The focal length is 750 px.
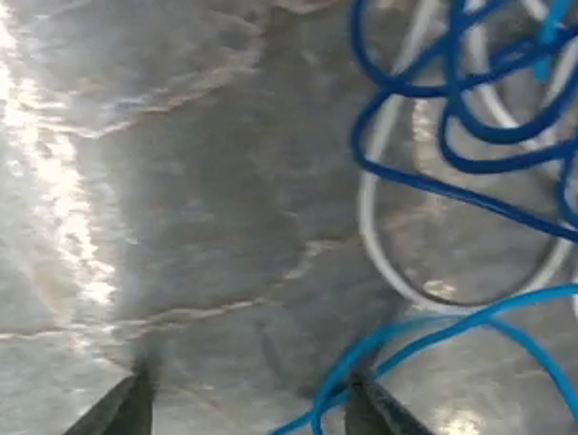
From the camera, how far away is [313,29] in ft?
0.403

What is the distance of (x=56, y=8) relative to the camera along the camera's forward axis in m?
0.121

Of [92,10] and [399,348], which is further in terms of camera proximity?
[399,348]

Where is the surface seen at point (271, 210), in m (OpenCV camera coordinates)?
(-0.003, -0.001, 0.134)

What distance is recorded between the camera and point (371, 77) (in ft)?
0.413

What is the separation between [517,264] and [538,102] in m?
0.030

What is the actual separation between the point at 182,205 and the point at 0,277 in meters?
0.038

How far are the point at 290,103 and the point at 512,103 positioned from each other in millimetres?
37

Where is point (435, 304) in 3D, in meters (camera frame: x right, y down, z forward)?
(0.028, 0.017, 0.141)

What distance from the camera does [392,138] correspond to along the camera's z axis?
13.0 centimetres

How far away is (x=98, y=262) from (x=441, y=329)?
6.6 centimetres

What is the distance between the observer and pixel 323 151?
0.130 m

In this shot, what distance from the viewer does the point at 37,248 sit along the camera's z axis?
0.445 feet

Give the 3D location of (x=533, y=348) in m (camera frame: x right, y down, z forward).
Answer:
(0.048, 0.026, 0.146)

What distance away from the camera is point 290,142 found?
12.9 centimetres

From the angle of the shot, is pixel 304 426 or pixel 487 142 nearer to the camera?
pixel 487 142

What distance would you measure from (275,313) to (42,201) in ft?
0.156

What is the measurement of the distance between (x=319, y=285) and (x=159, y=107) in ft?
0.142

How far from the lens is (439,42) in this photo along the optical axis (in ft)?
0.406

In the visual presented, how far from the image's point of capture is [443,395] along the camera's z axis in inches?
5.89

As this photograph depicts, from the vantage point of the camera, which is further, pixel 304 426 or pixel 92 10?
pixel 304 426
